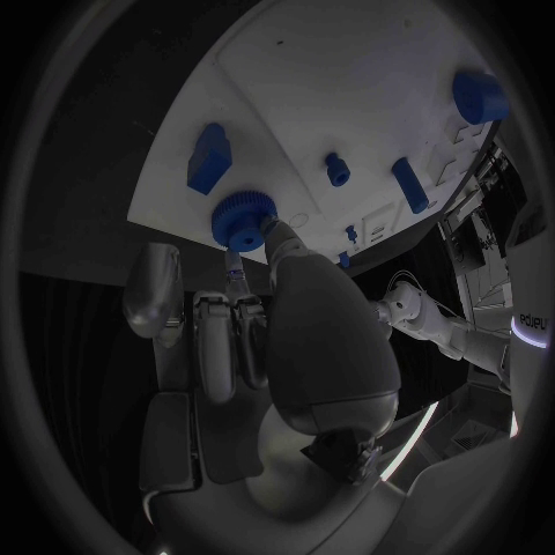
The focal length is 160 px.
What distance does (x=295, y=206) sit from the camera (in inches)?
5.72

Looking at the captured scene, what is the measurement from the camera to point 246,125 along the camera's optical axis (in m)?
0.07

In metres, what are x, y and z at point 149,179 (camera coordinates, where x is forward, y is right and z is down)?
(0.072, -0.079, -0.050)

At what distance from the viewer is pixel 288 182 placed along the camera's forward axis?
4.56 inches

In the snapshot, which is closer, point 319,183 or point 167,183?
point 167,183

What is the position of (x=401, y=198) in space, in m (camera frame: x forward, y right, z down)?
(0.168, 0.185, -0.091)

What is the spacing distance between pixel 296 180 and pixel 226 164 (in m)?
0.07

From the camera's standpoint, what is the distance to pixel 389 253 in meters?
0.47

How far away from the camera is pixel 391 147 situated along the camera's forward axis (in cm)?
7.9

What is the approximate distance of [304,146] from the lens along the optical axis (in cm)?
7.5

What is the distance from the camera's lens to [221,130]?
0.210ft

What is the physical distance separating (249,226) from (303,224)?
0.08 m

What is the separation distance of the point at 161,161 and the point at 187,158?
0.02 meters

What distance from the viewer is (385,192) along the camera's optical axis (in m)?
0.15

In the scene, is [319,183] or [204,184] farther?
[319,183]

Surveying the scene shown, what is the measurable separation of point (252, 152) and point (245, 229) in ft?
0.16

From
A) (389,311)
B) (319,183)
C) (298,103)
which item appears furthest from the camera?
(389,311)

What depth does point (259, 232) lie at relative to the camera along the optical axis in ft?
0.42

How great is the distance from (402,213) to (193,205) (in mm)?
289

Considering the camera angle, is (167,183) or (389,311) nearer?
(167,183)

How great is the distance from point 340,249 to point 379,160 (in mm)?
207

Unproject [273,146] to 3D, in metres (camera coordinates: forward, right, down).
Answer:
(0.085, 0.000, -0.066)

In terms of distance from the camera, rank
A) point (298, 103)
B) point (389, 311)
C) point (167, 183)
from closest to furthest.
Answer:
point (298, 103), point (167, 183), point (389, 311)
